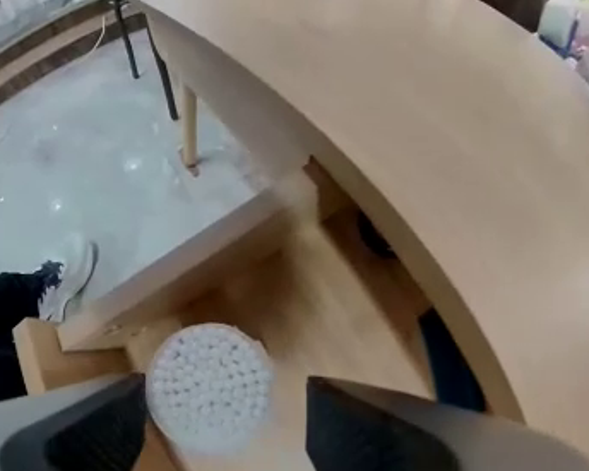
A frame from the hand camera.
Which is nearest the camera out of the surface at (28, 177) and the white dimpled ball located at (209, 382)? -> The white dimpled ball located at (209, 382)
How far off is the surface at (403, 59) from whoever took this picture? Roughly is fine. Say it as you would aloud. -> Fourteen centimetres
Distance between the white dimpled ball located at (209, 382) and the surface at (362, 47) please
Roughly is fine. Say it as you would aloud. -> Eighteen centimetres
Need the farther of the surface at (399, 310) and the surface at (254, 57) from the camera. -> The surface at (399, 310)
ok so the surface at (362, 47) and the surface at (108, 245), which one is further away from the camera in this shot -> The surface at (108, 245)
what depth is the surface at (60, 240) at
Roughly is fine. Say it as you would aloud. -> Fifty-seven centimetres
